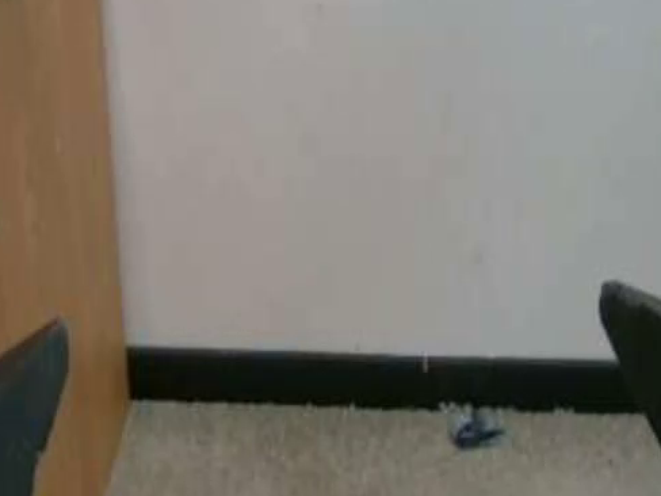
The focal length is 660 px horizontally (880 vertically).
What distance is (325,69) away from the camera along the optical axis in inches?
28.10

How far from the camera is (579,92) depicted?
2.436 ft

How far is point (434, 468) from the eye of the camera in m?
0.76

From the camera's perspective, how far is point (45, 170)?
19.59 inches

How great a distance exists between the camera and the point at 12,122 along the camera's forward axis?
434 millimetres

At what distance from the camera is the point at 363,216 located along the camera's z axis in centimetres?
77.5

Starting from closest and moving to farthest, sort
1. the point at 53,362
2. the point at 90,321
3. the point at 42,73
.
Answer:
the point at 53,362
the point at 42,73
the point at 90,321

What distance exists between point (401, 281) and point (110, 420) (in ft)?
1.17

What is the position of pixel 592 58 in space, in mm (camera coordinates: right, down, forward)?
(281, -153, 730)

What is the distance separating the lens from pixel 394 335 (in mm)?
834

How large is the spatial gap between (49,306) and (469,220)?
0.48m

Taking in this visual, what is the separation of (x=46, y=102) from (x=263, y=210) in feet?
1.01

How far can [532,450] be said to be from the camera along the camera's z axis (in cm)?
79.8

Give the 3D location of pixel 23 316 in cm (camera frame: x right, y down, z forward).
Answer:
(-21.8, 3.6, 45.4)

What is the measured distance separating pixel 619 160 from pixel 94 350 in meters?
0.60

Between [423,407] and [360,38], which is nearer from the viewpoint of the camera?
[360,38]

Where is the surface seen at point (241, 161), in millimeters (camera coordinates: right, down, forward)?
(-101, -73, 743)

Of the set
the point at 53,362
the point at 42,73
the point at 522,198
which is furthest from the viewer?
the point at 522,198

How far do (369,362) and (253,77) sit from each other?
0.30 meters

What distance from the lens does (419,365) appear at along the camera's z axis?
0.84 m

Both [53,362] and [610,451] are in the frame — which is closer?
[53,362]

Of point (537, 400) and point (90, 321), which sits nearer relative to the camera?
point (90, 321)

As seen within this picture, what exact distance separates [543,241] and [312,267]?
27.6cm
